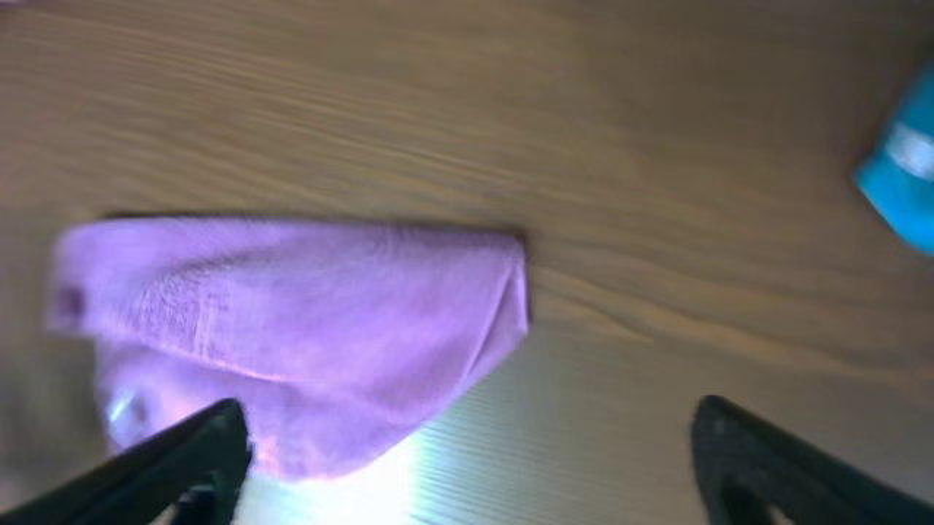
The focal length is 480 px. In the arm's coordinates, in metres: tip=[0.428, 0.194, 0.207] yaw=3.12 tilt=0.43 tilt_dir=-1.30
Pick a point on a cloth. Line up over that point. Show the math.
Cloth: at (339, 323)
Going straight down, the gripper lands at: (507, 309)
Offset right in the picture ≈ -0.114 m
Offset up in the picture ≈ -0.011 m
Picture right, in the arm's axes = (cos(yaw), sin(yaw)) = (cos(3.12), sin(3.12)) = (-1.000, 0.022)
Picture up, in the arm's axes = (-sin(yaw), cos(yaw)) = (-0.022, -1.000)
Move = offset right × picture right + offset up × picture up = -0.114 × (-1.000, 0.022) + (-0.011) × (-0.022, -1.000) = (0.114, 0.008) m
Goal = tip + move = (0.428, 0.194) + (0.114, 0.008) = (0.542, 0.202) m
Distance to move = √(0.114² + 0.008²) = 0.114 m
Lined up before moving (within 0.02 m)? 0.114 ≥ 0.02, so no
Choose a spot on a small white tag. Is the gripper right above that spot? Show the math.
Small white tag: at (909, 146)
Going straight down, the gripper lands at: (507, 309)
Offset right in the picture ≈ 0.221 m
Offset up in the picture ≈ 0.097 m
Picture right, in the arm's axes = (cos(yaw), sin(yaw)) = (cos(3.12), sin(3.12)) = (-1.000, 0.022)
Picture up, in the arm's axes = (-sin(yaw), cos(yaw)) = (-0.022, -1.000)
Move = offset right × picture right + offset up × picture up = 0.221 × (-1.000, 0.022) + 0.097 × (-0.022, -1.000) = (-0.223, -0.092) m
Goal = tip + move = (0.428, 0.194) + (-0.223, -0.092) = (0.205, 0.102) m
Distance to move = √((-0.223)² + (-0.092)²) = 0.241 m
Lined up (within 0.02 m)? 0.241 ≥ 0.02, so no
